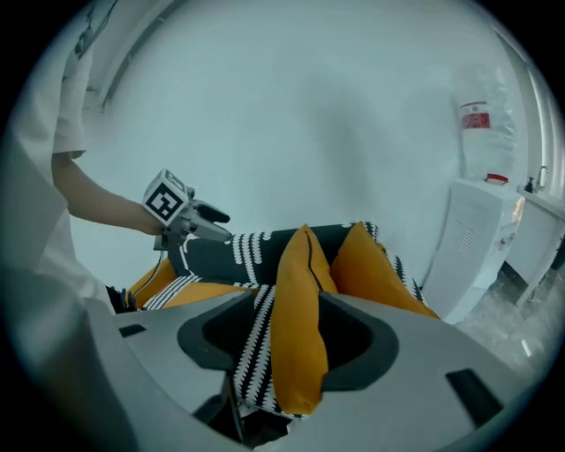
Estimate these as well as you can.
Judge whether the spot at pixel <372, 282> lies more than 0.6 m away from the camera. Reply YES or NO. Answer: NO
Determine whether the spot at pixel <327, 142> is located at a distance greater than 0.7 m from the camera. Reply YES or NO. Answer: NO
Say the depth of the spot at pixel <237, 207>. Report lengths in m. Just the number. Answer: 0.710
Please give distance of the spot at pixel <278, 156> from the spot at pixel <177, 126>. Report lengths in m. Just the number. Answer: 0.694
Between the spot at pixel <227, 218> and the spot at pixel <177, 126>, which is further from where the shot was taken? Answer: spot at pixel <177, 126>
